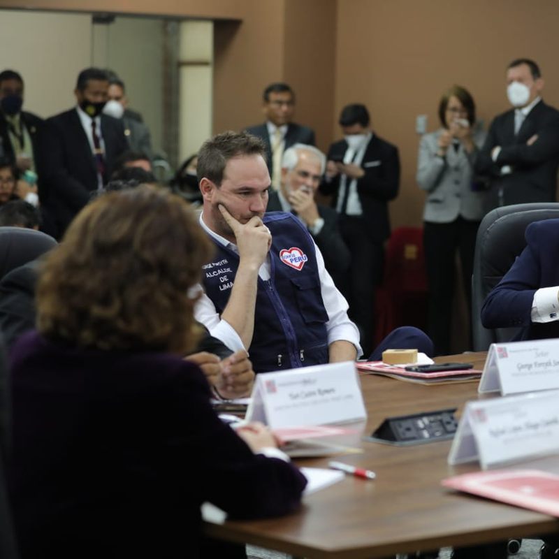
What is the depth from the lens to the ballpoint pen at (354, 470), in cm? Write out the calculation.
Opposite edges: (328, 464), (375, 477)
Real size across the line of sight ≈ 8.7 cm
Apparent size = sqrt((375 - 328)^2 + (477 - 464)^2) = 49 px
Focal length ≈ 2270 px
Depth = focal length * real size / apparent size = 2270 * 8.7 / 49 = 403.0 cm
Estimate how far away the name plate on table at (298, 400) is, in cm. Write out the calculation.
Opposite edges: (245, 417), (365, 404)
Real size across the line of sight ≈ 24.5 cm
Apparent size = sqrt((365 - 245)^2 + (417 - 404)^2) = 121 px
Depth = focal length * real size / apparent size = 2270 * 24.5 / 121 = 459.6 cm
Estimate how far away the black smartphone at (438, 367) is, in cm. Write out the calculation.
Opposite edges: (405, 370), (473, 365)
Real size across the line of sight ≈ 17.9 cm
Apparent size = sqrt((473 - 405)^2 + (370 - 365)^2) = 68 px
Depth = focal length * real size / apparent size = 2270 * 17.9 / 68 = 597.5 cm
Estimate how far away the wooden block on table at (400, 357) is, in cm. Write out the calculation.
Opposite edges: (381, 357), (418, 357)
Real size across the line of sight ≈ 9.9 cm
Apparent size = 418 - 381 = 37 px
Depth = focal length * real size / apparent size = 2270 * 9.9 / 37 = 607.4 cm
